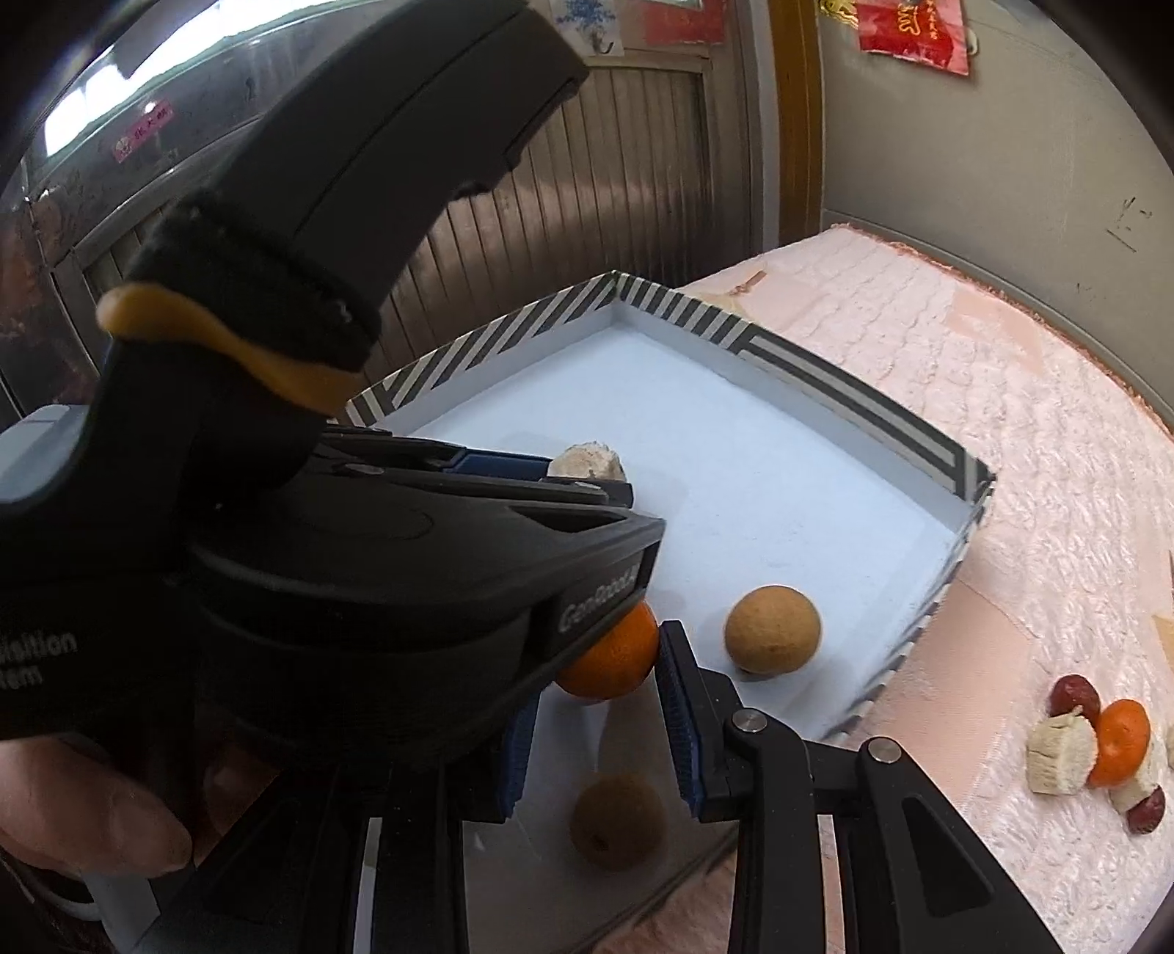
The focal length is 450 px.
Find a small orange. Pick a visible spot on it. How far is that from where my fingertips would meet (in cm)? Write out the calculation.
Where the fingertips would meet: pixel (593, 644), depth ~ 12.9 cm
Small orange: pixel (617, 664), depth ~ 10.6 cm
Forward = object depth - fingertip depth = 10.6 - 12.9 = -2.3 cm
Right of the fingertips ~ 0.6 cm
Down from the fingertips ~ -0.2 cm
Straight-line distance = sqrt(forward**2 + right**2 + down**2) = sqrt((-2.3)**2 + 0.6**2 + (-0.2)**2) = 2.4 cm
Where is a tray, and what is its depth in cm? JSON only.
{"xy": [780, 472], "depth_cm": 17.1}
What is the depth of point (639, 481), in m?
0.178
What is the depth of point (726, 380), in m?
0.210
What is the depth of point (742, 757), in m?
0.070
